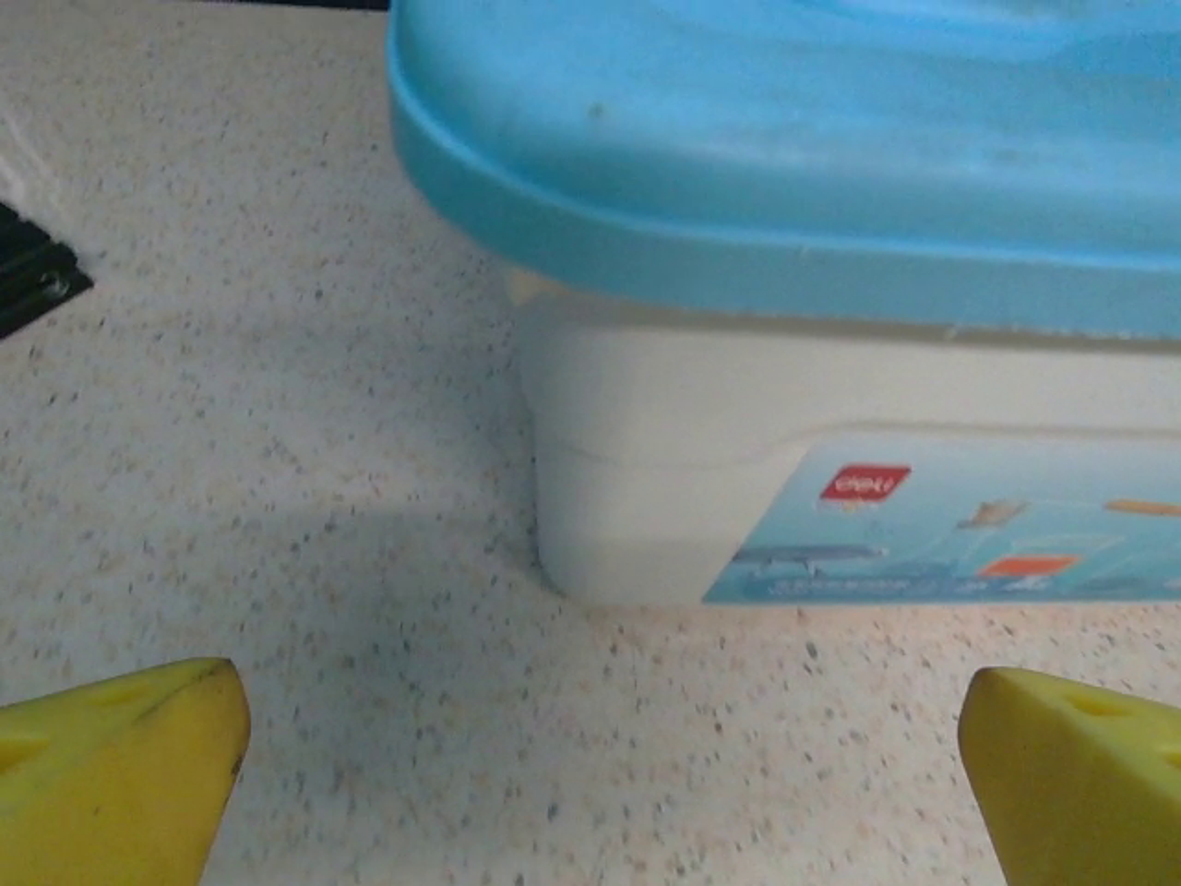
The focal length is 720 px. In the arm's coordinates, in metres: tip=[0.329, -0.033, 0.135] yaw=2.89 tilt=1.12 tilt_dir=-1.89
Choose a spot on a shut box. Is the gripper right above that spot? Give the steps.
Shut box: pixel (831, 425)
Where the gripper would land: (543, 844)
Gap right in the picture ~ 0.043 m
Gap up in the picture ~ 0.053 m
Picture right, in the arm's axes = (cos(yaw), sin(yaw)) = (cos(2.89), sin(2.89)) = (-0.969, 0.249)
Picture up, in the arm's axes = (-sin(yaw), cos(yaw)) = (-0.249, -0.969)
Move = gap right * picture right + gap up * picture up = 0.043 * (-0.969, 0.249) + 0.053 * (-0.249, -0.969) = (-0.055, -0.041) m
Goal = tip + move = (0.329, -0.033) + (-0.055, -0.041) = (0.274, -0.074) m
Distance to move = sqrt((-0.055)**2 + (-0.041)**2) = 0.069 m
Lined up (within 0.02 m)? 0.069 >= 0.02, so no
